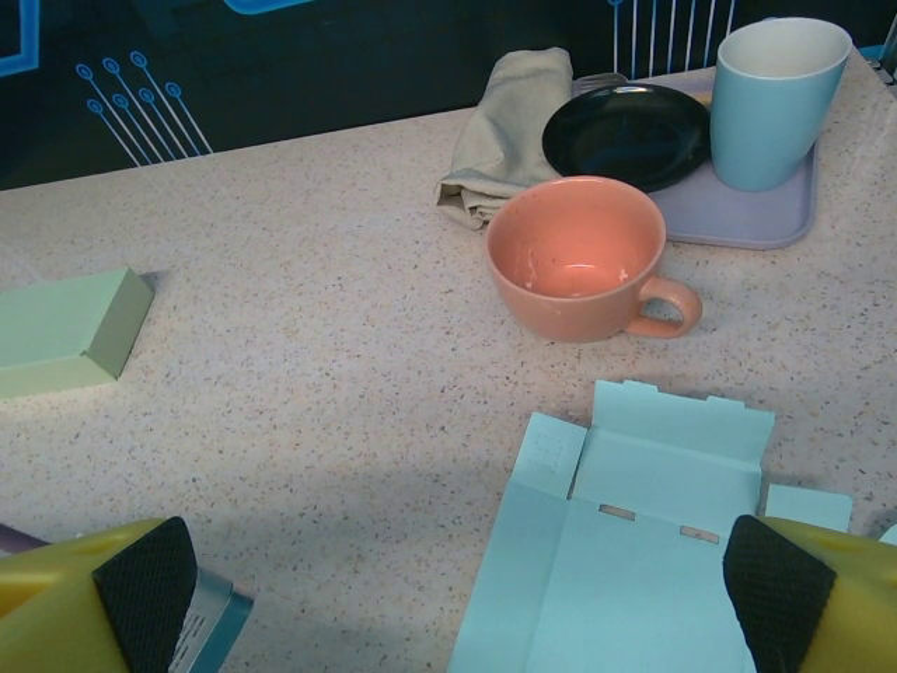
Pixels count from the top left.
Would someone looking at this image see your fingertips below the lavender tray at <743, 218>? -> Yes
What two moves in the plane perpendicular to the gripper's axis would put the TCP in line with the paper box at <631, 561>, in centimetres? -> Right: 9.8 centimetres, then down: 17.0 centimetres
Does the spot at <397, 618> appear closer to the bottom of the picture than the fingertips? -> Yes
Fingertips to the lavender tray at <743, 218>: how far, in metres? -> 0.426 metres
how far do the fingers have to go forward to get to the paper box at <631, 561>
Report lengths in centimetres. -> 14.9 centimetres
